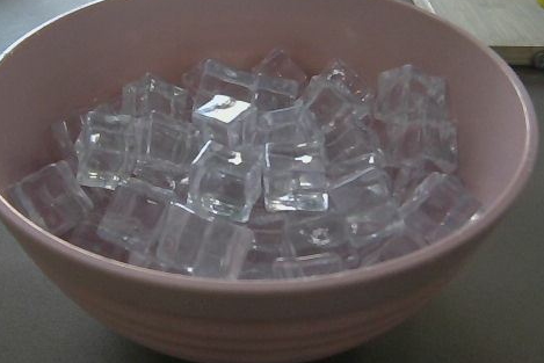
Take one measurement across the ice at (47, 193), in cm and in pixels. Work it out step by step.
Physical size ≈ 2.5 cm
Endpoints: (34, 173), (70, 229)
Size in pixels = √((70 − 34)² + (229 − 173)²) = 67 px
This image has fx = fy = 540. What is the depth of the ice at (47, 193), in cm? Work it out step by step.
Depth = focal length × physical size ÷ size in pixels = 540 × 2.5 ÷ 67 = 20.1 cm
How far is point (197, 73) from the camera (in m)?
0.297
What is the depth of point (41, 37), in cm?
24.2
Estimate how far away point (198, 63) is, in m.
0.304
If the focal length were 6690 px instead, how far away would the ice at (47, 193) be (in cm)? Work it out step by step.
Depth = focal length × physical size ÷ size in pixels = 6690 × 2.5 ÷ 67 = 249.6 cm
